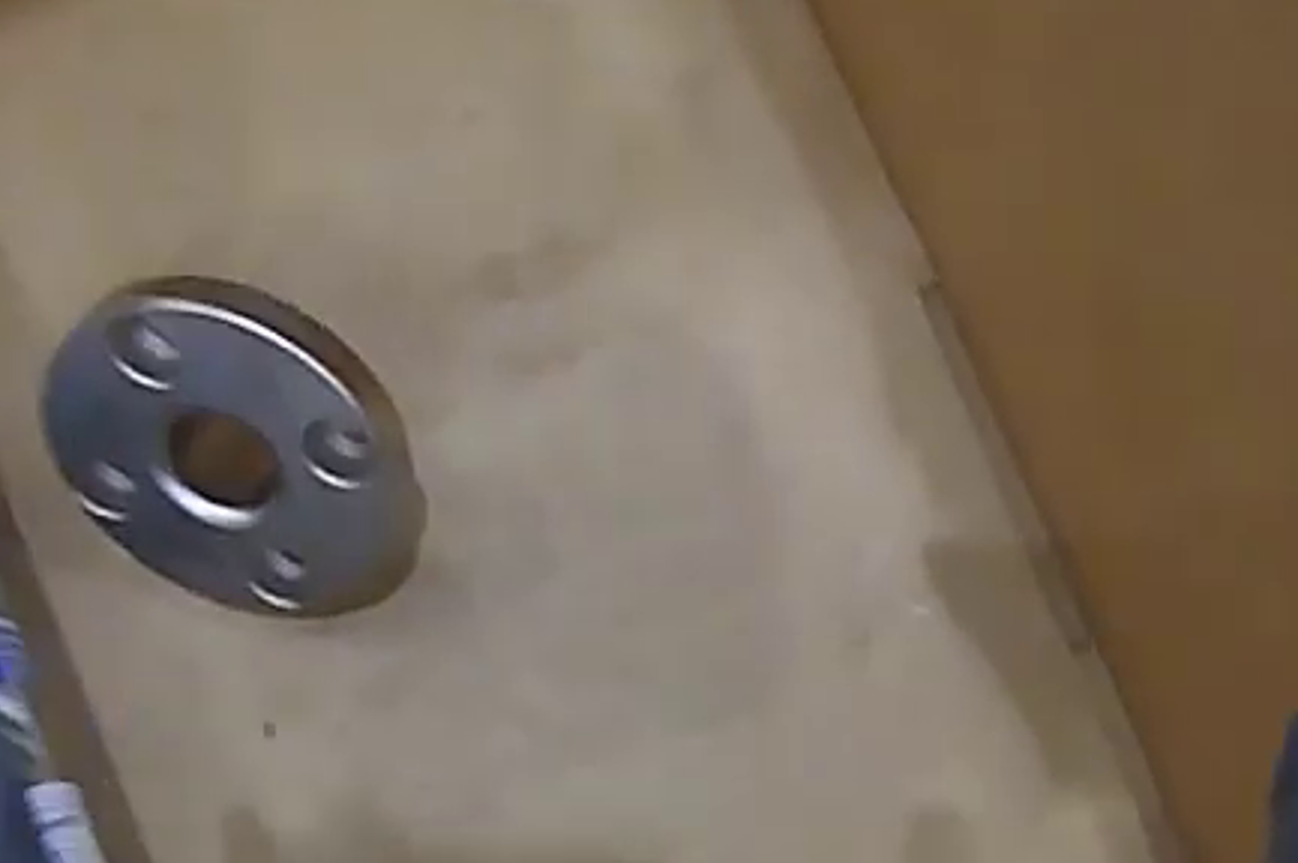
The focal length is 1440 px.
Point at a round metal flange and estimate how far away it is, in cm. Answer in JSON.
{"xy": [220, 435], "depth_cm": 21.6}
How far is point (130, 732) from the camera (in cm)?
23.6
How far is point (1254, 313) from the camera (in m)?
0.149
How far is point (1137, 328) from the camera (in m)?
0.176
